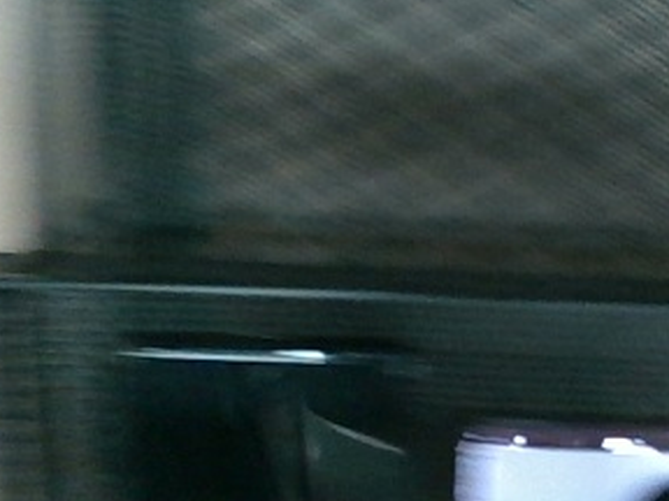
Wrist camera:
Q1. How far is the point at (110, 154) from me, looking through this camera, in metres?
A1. 0.337 m

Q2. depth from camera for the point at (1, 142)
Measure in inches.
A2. 13.8 in

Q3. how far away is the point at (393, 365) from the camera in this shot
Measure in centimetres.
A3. 24.2 cm

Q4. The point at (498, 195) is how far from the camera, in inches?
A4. 13.3 in

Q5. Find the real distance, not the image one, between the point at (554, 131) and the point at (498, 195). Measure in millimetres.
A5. 32 mm

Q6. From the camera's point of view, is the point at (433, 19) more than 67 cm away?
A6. no

